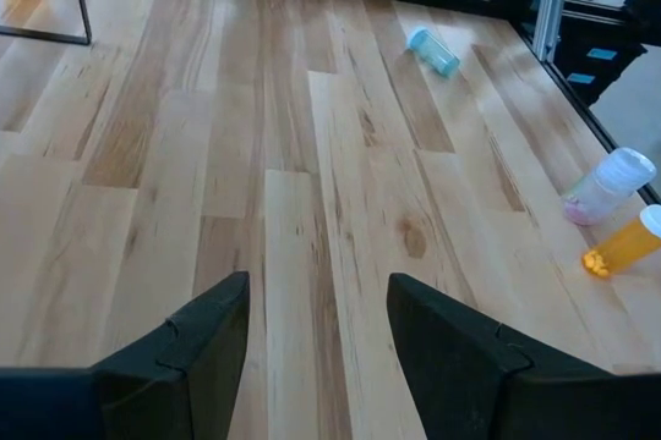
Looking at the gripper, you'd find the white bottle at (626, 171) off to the right in this shot.
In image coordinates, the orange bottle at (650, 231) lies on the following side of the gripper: right.
